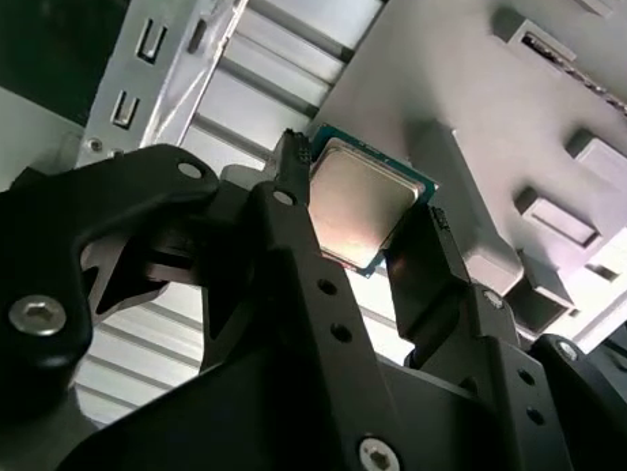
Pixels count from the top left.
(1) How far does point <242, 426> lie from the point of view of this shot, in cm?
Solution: 6.7cm
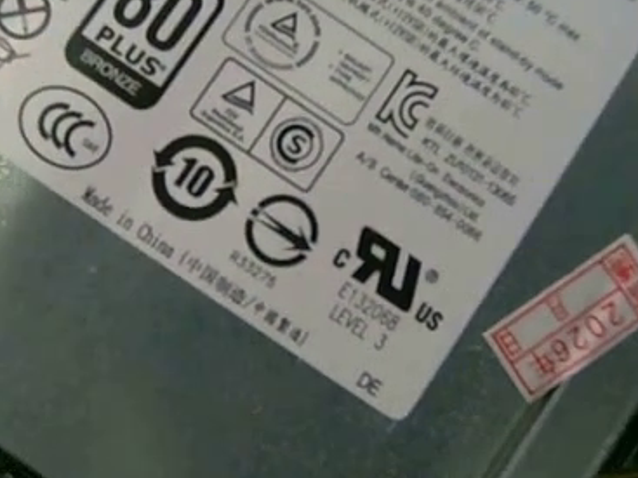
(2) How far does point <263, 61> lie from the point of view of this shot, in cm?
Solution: 5.6cm
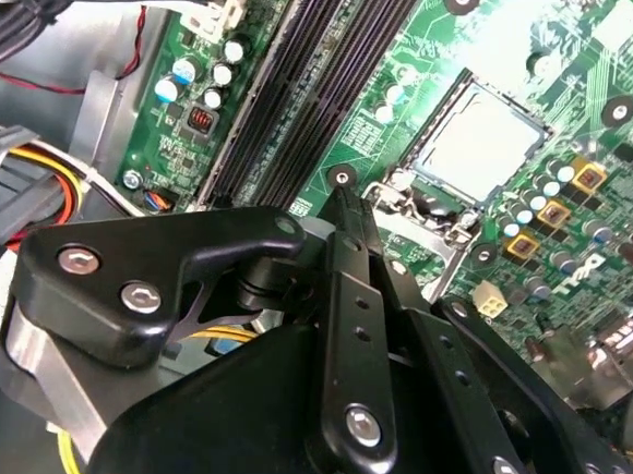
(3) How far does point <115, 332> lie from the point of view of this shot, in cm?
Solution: 6.5cm
